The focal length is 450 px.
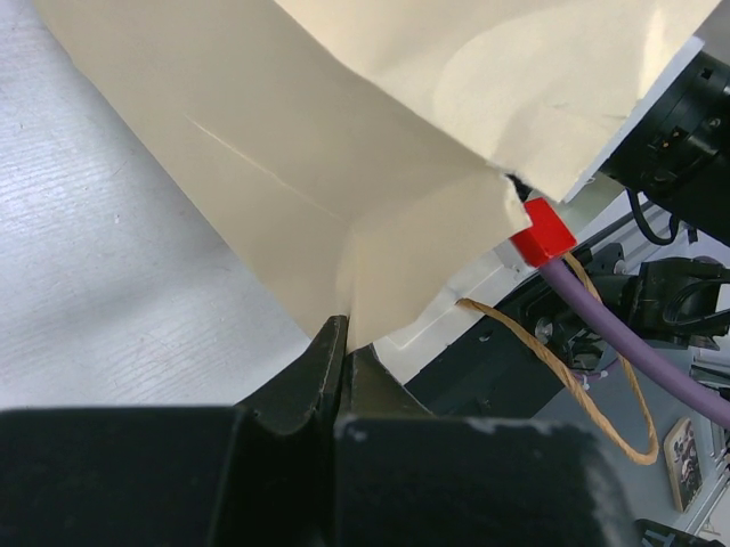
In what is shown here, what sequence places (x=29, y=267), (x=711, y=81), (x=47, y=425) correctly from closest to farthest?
(x=47, y=425)
(x=711, y=81)
(x=29, y=267)

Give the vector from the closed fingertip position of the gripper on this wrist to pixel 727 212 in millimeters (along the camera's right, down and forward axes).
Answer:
(157, -45, 35)

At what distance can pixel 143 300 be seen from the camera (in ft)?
0.90

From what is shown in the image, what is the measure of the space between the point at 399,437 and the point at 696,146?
7.94 inches

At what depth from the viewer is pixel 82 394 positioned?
0.852 ft

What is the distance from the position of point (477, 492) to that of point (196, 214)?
289 millimetres

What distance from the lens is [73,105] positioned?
250 mm

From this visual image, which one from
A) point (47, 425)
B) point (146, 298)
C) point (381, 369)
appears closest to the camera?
point (47, 425)

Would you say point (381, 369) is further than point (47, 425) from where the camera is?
Yes

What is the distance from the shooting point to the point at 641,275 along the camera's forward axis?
1.404ft

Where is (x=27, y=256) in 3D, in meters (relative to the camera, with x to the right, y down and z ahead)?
(-0.183, -0.012, 0.242)

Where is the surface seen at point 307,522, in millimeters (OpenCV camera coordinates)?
(-8, 37, 68)

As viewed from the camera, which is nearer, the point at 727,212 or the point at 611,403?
the point at 727,212

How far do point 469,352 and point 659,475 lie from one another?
1.542 ft

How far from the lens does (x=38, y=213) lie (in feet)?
0.80

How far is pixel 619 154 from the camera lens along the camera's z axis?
19.1 cm

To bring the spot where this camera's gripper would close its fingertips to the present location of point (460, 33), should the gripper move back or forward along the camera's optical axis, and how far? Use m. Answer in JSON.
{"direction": "back", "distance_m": 0.055}

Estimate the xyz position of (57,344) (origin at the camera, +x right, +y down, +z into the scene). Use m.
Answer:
(-0.173, 0.038, 0.252)

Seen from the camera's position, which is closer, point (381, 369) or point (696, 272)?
point (381, 369)

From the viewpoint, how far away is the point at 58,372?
0.830 ft

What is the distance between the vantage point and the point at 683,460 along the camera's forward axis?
0.69 meters

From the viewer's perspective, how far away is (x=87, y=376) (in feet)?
0.85

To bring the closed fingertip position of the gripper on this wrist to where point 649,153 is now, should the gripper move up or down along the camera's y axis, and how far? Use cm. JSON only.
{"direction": "up", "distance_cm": 6.9}

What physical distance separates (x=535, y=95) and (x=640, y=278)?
404mm

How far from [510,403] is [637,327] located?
0.14m

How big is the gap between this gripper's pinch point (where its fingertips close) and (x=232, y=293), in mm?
176

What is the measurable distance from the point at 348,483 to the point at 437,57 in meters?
0.09
